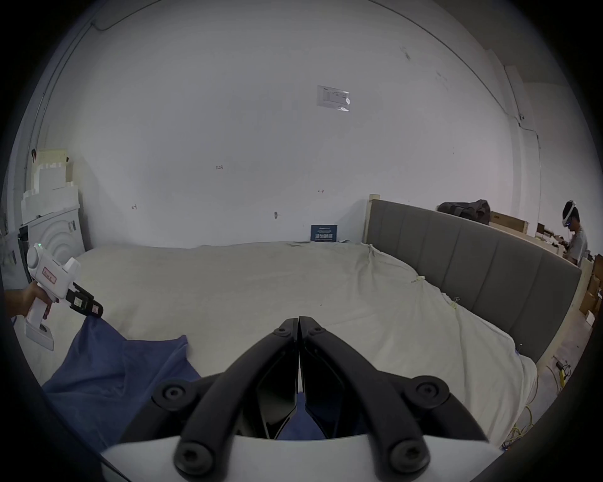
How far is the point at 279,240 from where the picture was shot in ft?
3.645

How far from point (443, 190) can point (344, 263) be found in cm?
137.6

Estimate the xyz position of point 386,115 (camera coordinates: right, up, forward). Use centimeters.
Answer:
(62.1, 92.1, 99.7)

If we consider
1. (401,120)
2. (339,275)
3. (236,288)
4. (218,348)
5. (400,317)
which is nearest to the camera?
(218,348)

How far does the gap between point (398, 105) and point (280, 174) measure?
1094mm

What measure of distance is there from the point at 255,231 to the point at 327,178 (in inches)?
21.64

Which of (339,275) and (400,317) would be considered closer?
(400,317)

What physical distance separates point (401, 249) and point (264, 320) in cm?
68.4

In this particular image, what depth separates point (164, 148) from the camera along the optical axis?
77.8cm

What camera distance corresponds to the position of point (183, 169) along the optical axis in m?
0.853

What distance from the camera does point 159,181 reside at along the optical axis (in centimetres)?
83.3

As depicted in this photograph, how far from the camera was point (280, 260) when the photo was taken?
0.811m

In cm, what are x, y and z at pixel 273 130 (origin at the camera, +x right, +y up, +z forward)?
(-16.6, 65.1, 90.6)

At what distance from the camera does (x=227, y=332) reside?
0.382 m

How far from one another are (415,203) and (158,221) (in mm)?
1886

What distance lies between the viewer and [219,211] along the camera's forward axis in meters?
0.979

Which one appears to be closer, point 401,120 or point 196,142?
point 196,142

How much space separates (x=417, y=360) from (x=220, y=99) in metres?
1.430

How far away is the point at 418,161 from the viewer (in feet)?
3.789

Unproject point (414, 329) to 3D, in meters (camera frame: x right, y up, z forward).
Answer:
(0.308, -0.239, 0.388)

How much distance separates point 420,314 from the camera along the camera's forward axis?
43.6 cm

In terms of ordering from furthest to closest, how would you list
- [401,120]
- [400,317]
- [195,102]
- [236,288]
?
[401,120], [195,102], [236,288], [400,317]

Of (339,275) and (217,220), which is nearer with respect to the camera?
(339,275)
